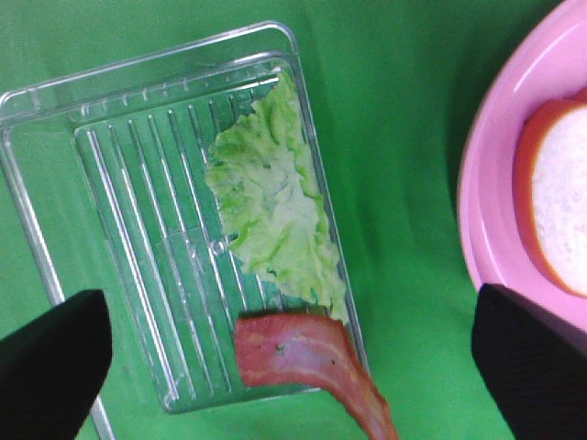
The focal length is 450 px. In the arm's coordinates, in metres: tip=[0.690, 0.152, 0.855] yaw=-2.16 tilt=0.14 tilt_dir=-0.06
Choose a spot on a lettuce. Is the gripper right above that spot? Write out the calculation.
Lettuce: at (271, 206)
Spot straight below the gripper: (303, 206)
Gap right in the image ~ -0.017 m
Gap up in the image ~ -0.001 m
Image right, in the arm's axes = (cos(yaw), sin(yaw)) = (cos(-2.16), sin(-2.16)) = (-0.556, -0.831)
Image up, in the arm's axes = (-sin(yaw), cos(yaw)) = (0.831, -0.556)
Move = gap right * image right + gap up * image up = -0.017 * (-0.556, -0.831) + (-0.001) * (0.831, -0.556) = (0.009, 0.015) m
Target = tip + move = (0.690, 0.152) + (0.009, 0.015) = (0.699, 0.167) m
Distance to move = sqrt(0.009**2 + 0.015**2) = 0.017 m
Lined up (within 0.02 m)? 0.017 < 0.02, so yes
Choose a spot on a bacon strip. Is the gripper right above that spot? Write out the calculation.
Bacon strip: at (303, 352)
Spot straight below the gripper: (303, 206)
Gap right in the image ~ 0.002 m
Gap up in the image ~ -0.080 m
Image right, in the arm's axes = (cos(yaw), sin(yaw)) = (cos(-2.16), sin(-2.16)) = (-0.556, -0.831)
Image up, in the arm's axes = (-sin(yaw), cos(yaw)) = (0.831, -0.556)
Move = gap right * image right + gap up * image up = 0.002 * (-0.556, -0.831) + (-0.080) * (0.831, -0.556) = (-0.068, 0.043) m
Target = tip + move = (0.690, 0.152) + (-0.068, 0.043) = (0.622, 0.195) m
Distance to move = sqrt((-0.068)**2 + 0.043**2) = 0.080 m
Lined up (within 0.02 m)? 0.080 >= 0.02, so no
